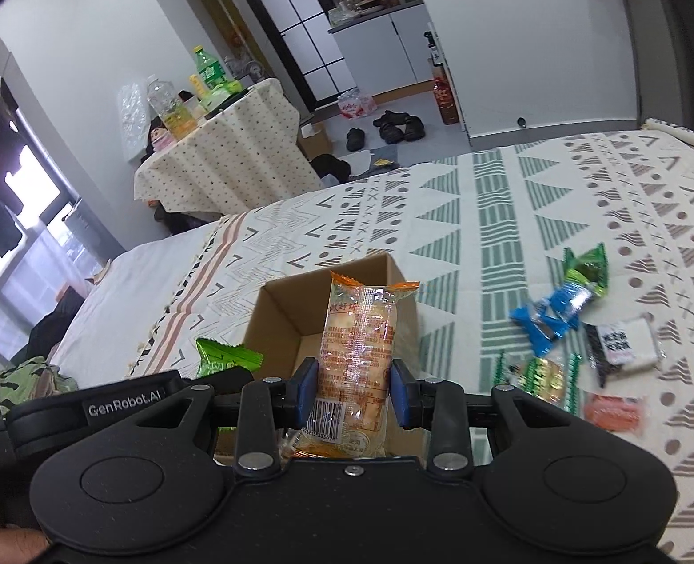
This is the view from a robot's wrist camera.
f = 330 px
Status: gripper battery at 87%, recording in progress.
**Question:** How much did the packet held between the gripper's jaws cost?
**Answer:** Can't tell from the photo.

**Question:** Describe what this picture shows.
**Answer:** A black gripper holds a clear and orange wrapped packet in front of an open cardboard box on a patterned bedspread, with other small packets lying to the right and a cloth-covered table behind.

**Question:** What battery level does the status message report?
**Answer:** The status message reports a battery level of 87%.

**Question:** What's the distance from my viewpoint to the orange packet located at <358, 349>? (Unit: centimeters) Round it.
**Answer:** Approximately 13 cm

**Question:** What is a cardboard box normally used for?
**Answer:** It is normally used for storing or carrying things.

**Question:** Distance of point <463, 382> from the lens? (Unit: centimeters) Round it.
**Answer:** Approximately 29 cm

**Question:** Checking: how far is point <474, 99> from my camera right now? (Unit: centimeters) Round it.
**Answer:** Approximately 125 cm

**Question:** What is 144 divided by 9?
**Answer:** It is 16.

